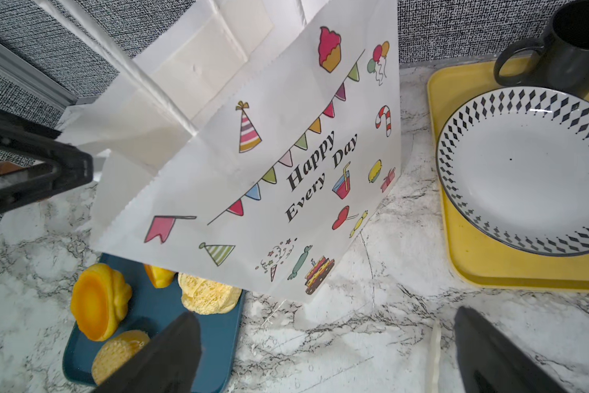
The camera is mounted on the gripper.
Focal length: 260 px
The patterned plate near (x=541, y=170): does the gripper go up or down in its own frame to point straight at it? down
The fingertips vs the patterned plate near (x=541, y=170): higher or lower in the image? lower
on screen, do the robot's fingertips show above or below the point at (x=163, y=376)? above
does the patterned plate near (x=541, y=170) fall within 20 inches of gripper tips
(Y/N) Y
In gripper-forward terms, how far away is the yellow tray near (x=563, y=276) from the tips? 15.3 centimeters
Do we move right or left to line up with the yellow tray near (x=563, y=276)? right
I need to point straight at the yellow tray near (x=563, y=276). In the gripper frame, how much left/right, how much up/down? 25.9 centimeters to the right, then 13.0 centimeters down
